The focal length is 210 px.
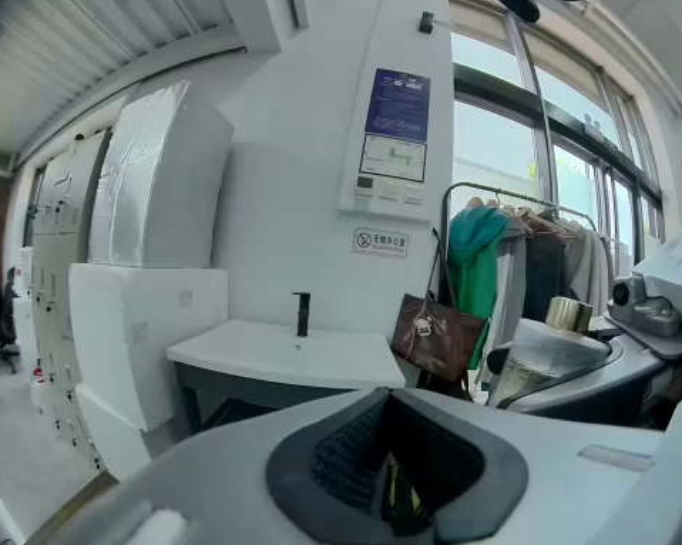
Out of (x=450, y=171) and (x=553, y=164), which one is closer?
(x=450, y=171)

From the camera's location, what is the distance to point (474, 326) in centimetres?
68.9

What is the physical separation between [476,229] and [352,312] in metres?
0.653

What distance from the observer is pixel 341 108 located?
960mm

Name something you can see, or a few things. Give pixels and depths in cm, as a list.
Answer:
- white counter (281,350): 69.1 cm

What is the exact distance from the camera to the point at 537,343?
0.090 metres

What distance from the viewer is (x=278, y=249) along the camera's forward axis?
38.36 inches

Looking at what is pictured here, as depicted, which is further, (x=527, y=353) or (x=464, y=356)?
(x=464, y=356)

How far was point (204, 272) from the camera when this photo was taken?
81.1 centimetres

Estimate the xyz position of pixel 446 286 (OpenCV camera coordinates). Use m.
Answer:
(0.449, 0.058, 0.845)

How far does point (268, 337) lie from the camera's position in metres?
0.798

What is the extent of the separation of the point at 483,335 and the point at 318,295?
2.323 ft

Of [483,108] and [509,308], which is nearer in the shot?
[509,308]

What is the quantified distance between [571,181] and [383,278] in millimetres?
1927

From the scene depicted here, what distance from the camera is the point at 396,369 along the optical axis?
592 mm

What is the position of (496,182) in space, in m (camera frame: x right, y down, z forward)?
(1.061, -0.662, 1.214)

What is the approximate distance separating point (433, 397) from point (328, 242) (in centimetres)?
90.3

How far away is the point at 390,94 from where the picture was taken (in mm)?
914
